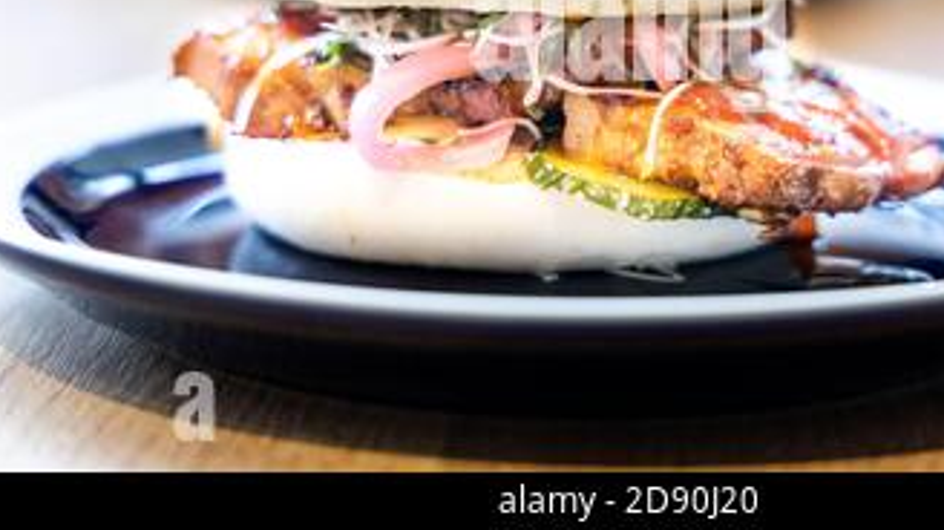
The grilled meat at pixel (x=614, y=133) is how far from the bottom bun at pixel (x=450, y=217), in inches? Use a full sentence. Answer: The actual distance between the bottom bun at pixel (x=450, y=217) and the grilled meat at pixel (x=614, y=133) is close to 1.2 in.
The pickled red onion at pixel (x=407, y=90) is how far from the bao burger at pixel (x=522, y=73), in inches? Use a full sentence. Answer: The actual distance between the bao burger at pixel (x=522, y=73) and the pickled red onion at pixel (x=407, y=90) is close to 0.8 in.
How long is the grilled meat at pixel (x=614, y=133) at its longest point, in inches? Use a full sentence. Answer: Tip to tip, the grilled meat at pixel (x=614, y=133) measures about 5.2 in.
